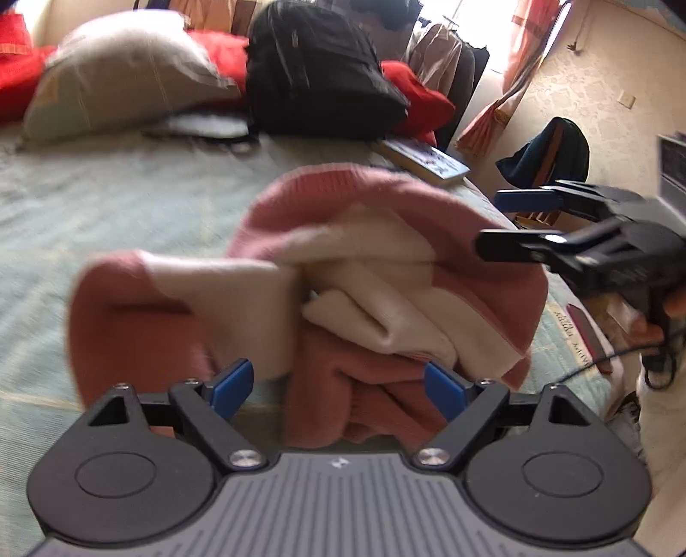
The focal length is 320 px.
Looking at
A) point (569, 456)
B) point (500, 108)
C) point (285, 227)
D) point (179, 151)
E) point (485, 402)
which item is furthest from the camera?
point (500, 108)

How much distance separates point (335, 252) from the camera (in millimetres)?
191

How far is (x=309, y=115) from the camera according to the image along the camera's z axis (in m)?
0.549

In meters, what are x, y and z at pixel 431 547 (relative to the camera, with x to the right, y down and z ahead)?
(0.015, 0.041, 0.037)

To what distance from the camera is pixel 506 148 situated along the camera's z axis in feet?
5.522

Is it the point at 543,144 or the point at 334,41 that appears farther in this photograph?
the point at 543,144

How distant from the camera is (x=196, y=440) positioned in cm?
7.0

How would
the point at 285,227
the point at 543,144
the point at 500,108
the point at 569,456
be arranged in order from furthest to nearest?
the point at 500,108
the point at 543,144
the point at 285,227
the point at 569,456

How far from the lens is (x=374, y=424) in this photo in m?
0.194

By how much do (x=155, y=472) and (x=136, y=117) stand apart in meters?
0.618

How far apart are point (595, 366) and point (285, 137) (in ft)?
2.382

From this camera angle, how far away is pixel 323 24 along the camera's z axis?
0.525m

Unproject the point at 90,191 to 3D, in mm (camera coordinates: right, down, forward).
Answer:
(-311, -122, 296)

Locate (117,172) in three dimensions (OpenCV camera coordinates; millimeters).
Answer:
(-306, -161, 341)

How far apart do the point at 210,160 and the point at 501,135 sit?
1945 mm

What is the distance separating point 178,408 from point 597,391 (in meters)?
0.553

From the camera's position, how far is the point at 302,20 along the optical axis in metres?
0.493

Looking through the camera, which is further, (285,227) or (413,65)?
(413,65)

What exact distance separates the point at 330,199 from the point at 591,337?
599 millimetres

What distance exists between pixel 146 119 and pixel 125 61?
0.142m

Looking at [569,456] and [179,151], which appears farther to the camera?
[179,151]

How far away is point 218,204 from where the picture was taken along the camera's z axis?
0.353 meters

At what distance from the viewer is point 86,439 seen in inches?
2.09
